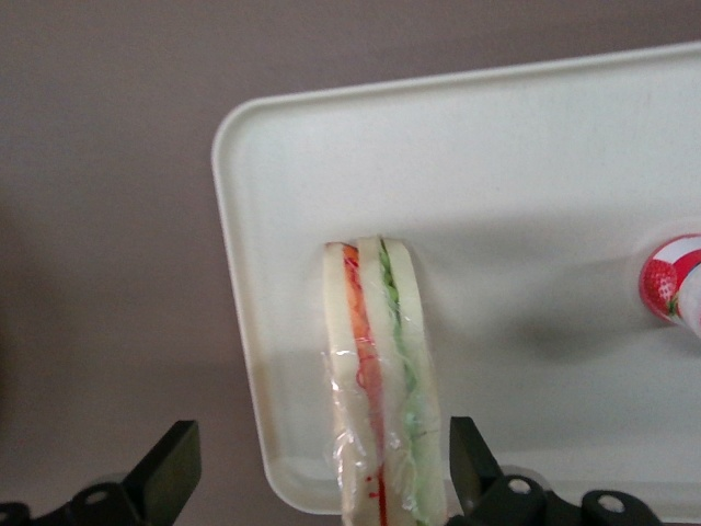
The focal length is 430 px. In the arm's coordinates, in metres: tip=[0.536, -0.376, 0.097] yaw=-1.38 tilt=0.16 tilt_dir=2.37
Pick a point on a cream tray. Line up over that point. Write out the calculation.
Cream tray: at (526, 164)
Where the gripper would land: (333, 374)
Gap right in the picture ≈ 0.093 m
Gap up in the picture ≈ 0.088 m
Picture right, in the arm's axes = (cos(yaw), sin(yaw)) = (cos(-1.38), sin(-1.38)) = (0.190, -0.982)
Picture up, in the arm's axes = (-sin(yaw), cos(yaw)) = (0.982, 0.190)
Move = gap right * picture right + gap up * picture up = 0.093 * (0.190, -0.982) + 0.088 * (0.982, 0.190) = (0.104, -0.075) m
Target = tip + move = (0.536, -0.376) + (0.104, -0.075) = (0.640, -0.451) m
Distance to move = sqrt(0.104^2 + (-0.075)^2) = 0.128 m
Lined up already (within 0.02 m)? 0.128 >= 0.02, so no
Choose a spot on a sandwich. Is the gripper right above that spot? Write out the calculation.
Sandwich: at (383, 384)
Where the gripper would land: (333, 374)
Gap right in the picture ≈ 0.022 m
Gap up in the picture ≈ -0.001 m
Picture right, in the arm's axes = (cos(yaw), sin(yaw)) = (cos(-1.38), sin(-1.38)) = (0.190, -0.982)
Picture up, in the arm's axes = (-sin(yaw), cos(yaw)) = (0.982, 0.190)
Move = gap right * picture right + gap up * picture up = 0.022 * (0.190, -0.982) + (-0.001) * (0.982, 0.190) = (0.003, -0.022) m
Target = tip + move = (0.536, -0.376) + (0.003, -0.022) = (0.539, -0.398) m
Distance to move = sqrt(0.003^2 + (-0.022)^2) = 0.022 m
Lined up (within 0.02 m)? 0.022 >= 0.02, so no
